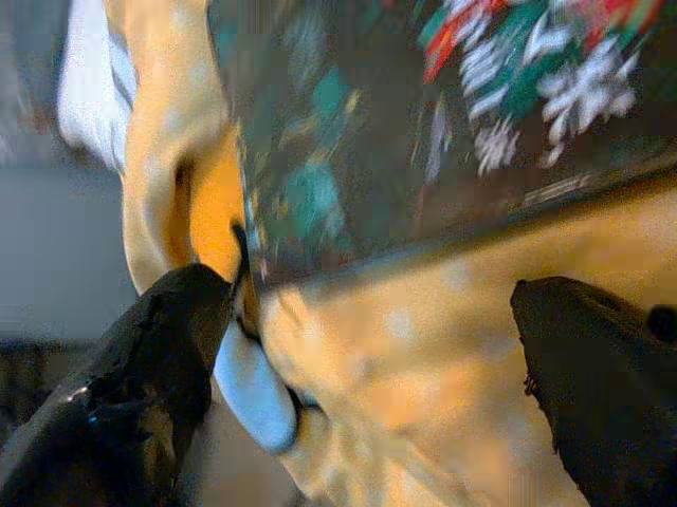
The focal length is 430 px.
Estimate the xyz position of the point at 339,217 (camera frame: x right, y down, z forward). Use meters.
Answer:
(0.001, -0.010, 0.131)

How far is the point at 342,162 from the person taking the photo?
130 mm

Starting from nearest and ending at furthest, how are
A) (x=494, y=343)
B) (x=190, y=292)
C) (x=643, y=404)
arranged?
(x=643, y=404)
(x=190, y=292)
(x=494, y=343)

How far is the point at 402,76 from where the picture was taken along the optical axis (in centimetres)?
11.2

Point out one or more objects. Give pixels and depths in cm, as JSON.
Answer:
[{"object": "book", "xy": [423, 136], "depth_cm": 10.5}]

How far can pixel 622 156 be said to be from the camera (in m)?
0.07

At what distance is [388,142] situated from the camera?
0.12 m

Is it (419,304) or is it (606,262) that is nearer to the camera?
(606,262)

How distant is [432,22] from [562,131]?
0.05 m

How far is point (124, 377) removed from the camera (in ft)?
0.20

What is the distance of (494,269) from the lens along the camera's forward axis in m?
0.10

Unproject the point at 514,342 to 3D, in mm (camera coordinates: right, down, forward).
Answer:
(45, 24, 108)

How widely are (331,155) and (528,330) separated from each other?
0.252 ft

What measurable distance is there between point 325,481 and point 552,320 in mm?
188

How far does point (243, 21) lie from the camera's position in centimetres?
17.8

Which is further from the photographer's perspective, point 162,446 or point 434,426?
point 434,426

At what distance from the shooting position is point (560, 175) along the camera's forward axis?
0.08 m
